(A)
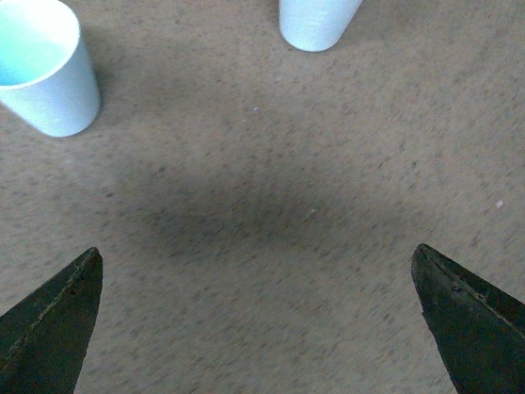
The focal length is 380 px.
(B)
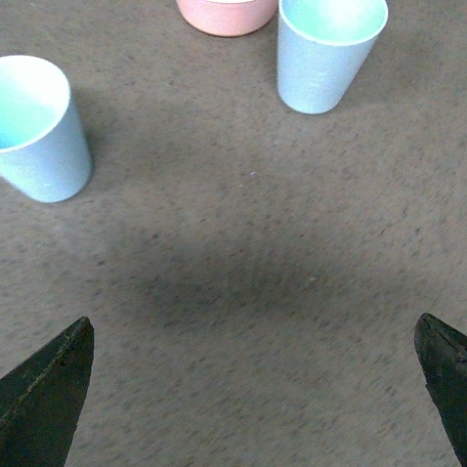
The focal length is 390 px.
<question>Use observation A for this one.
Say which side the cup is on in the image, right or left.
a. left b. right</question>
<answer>a</answer>
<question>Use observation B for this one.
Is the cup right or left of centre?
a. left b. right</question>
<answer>a</answer>
